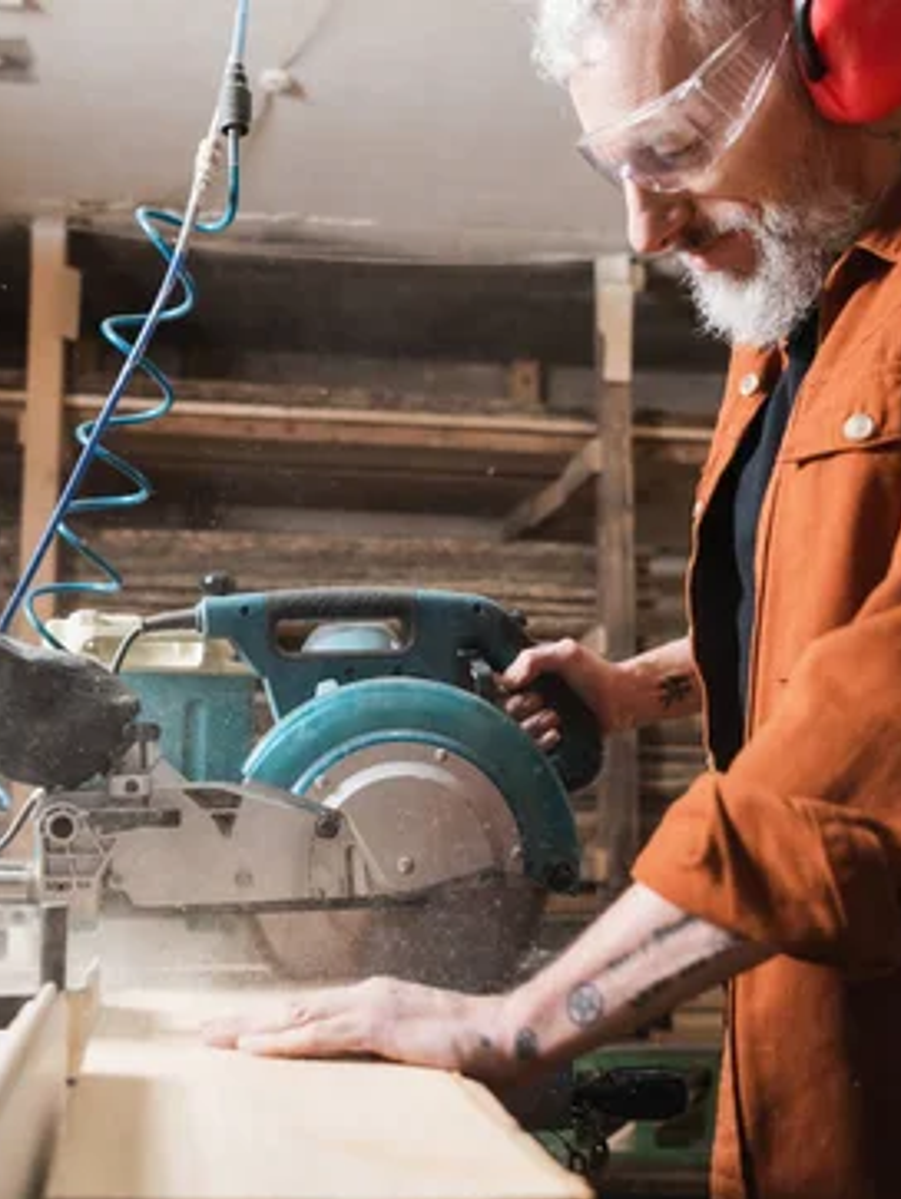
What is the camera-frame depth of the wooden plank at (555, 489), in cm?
275.6
